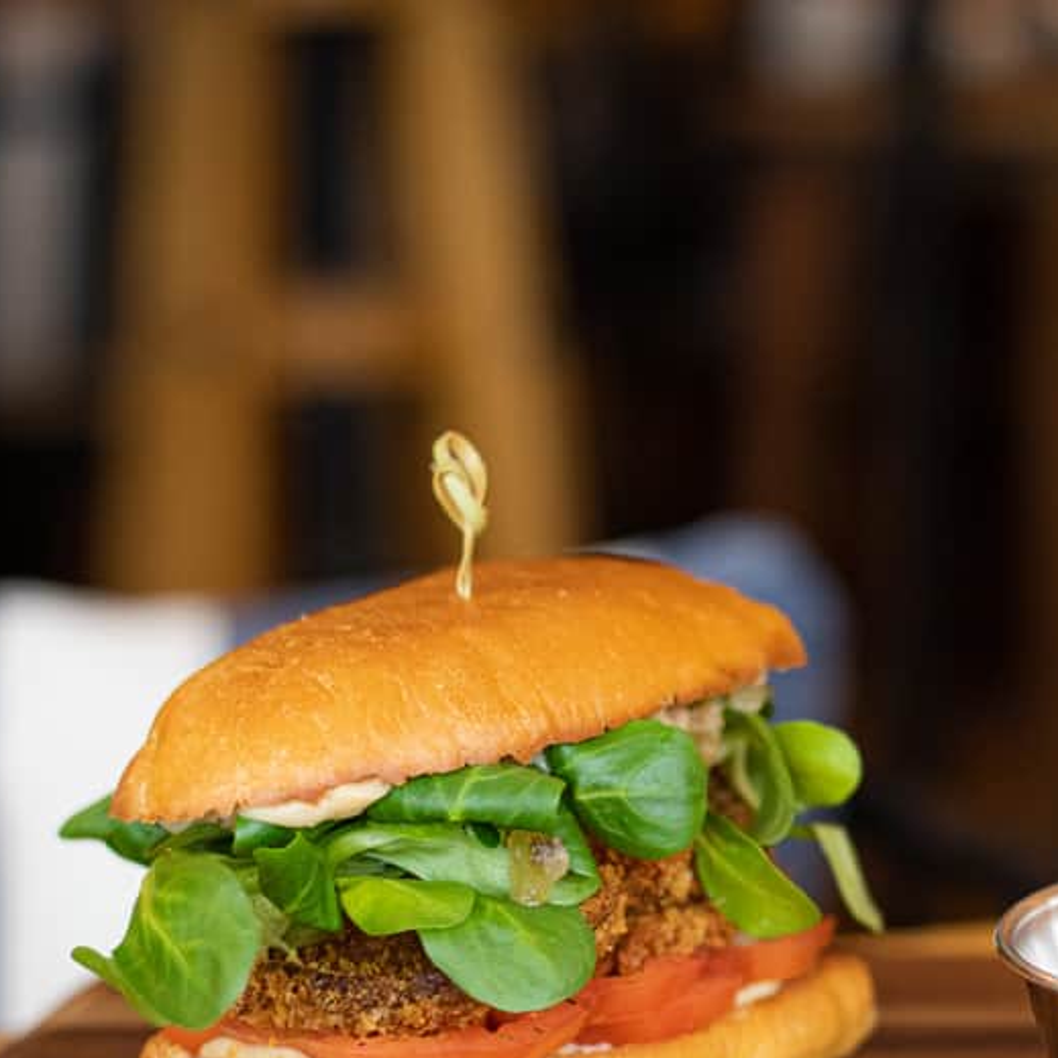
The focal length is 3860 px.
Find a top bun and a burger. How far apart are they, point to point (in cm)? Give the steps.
Top bun: at (447, 683), depth ≈ 62.4 cm
Burger: at (482, 885), depth ≈ 61.6 cm
Offset in the image plane ≈ 3.3 cm
Depth offset = 62.4 - 61.6 = 0.8 cm
Total distance = sqrt(offset in the image plane^2 + depth offset^2) = sqrt(3.3^2 + 0.8^2) = 3.4 cm
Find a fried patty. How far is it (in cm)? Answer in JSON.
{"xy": [429, 995], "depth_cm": 62.6}
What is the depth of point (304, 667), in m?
0.62
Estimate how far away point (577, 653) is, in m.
0.65
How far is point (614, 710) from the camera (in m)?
0.64
